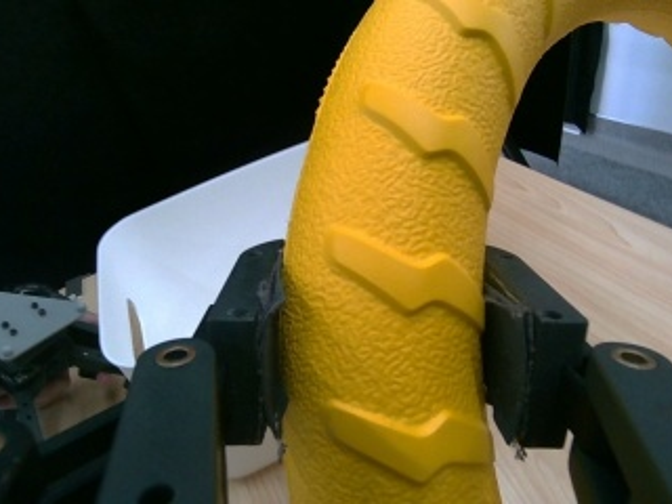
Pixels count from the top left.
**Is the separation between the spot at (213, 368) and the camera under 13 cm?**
yes

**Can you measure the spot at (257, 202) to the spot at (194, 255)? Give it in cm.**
7.5

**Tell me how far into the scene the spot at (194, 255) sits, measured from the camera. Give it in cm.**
41.4

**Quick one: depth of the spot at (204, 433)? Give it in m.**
0.055

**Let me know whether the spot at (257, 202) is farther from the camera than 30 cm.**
yes

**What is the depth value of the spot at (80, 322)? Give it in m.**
0.356

